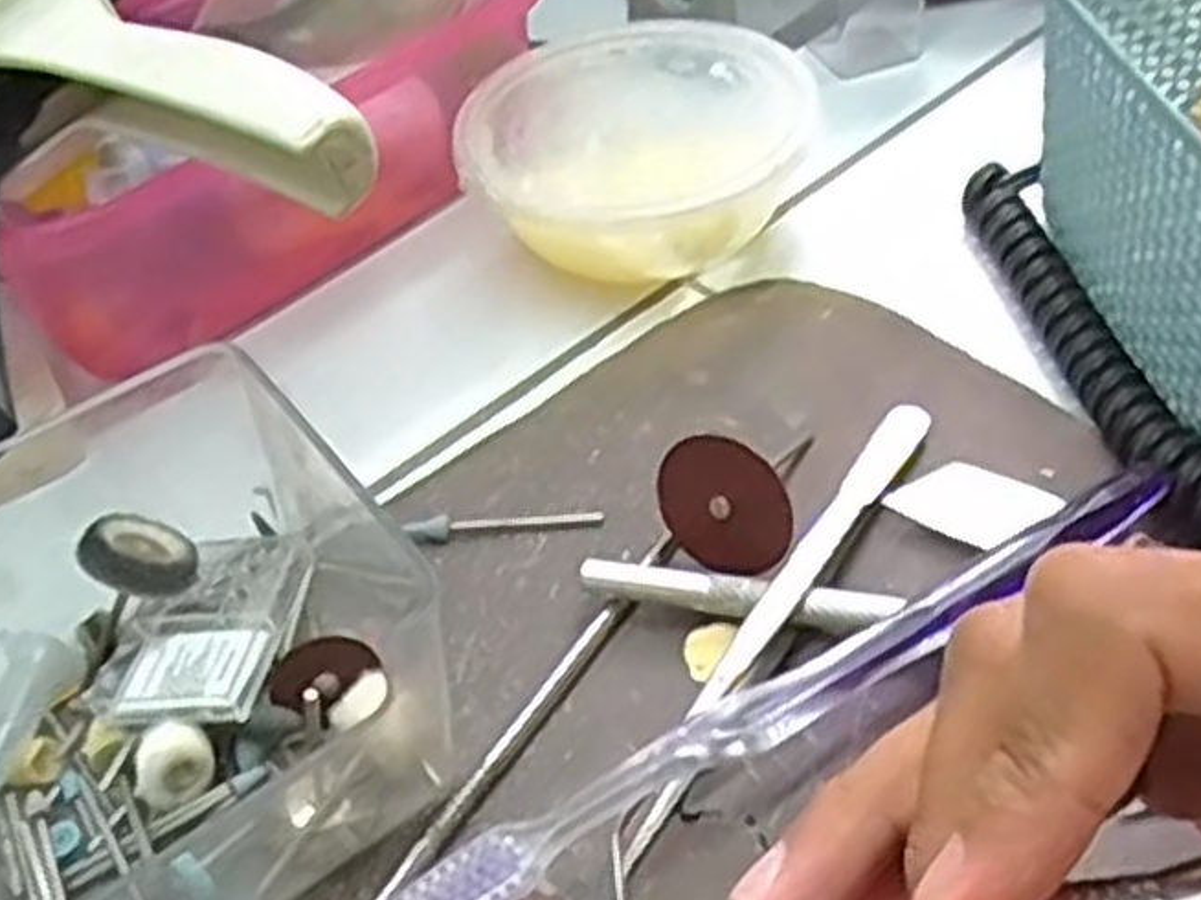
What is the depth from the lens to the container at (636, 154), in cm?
38.0
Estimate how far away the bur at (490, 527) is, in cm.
30.6
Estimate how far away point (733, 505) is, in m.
0.28
